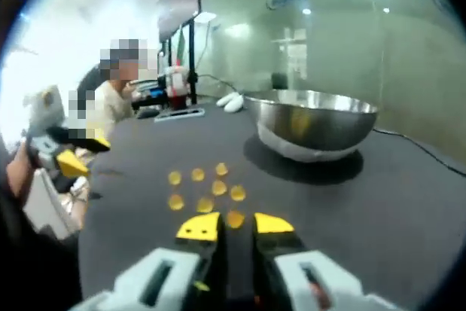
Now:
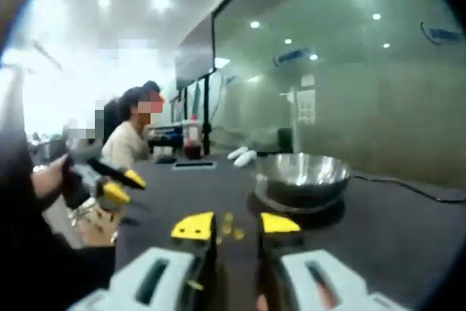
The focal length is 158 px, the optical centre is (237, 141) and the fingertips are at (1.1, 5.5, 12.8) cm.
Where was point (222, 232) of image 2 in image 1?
[214, 194]
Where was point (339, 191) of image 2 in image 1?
[364, 135]
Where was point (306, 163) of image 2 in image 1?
[314, 101]
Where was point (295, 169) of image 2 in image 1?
[306, 104]
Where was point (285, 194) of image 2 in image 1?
[301, 130]
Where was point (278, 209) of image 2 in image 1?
[289, 155]
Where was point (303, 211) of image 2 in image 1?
[322, 156]
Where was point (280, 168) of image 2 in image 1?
[287, 102]
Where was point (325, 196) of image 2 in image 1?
[349, 136]
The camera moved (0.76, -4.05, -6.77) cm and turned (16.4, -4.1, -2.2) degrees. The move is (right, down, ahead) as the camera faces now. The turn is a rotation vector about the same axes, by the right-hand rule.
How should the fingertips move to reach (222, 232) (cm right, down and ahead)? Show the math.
In image 1: (214, 194)
Lens distortion: too large to triangulate
Depth by eye ≈ 21.7 cm
Right of the camera ≈ -2.4 cm
Down from the camera ≈ 14.4 cm
From the fingertips = (right, down, depth) - fingertips = (-2.4, 14.4, 21.7) - (1.1, 5.5, 12.8) = (-3.5, 8.9, 8.9) cm
Is that point where the fingertips would close? no
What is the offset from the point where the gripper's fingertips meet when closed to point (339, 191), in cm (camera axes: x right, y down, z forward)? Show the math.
In image 1: (364, 135)
Lens distortion: too large to triangulate
Depth by eye ≈ 19.6 cm
Right of the camera ≈ 15.6 cm
Down from the camera ≈ 7.7 cm
From the fingertips = (right, down, depth) - fingertips = (15.6, 7.7, 19.6) - (1.1, 5.5, 12.8) = (14.5, 2.2, 6.8) cm
Is that point where the fingertips would close? no
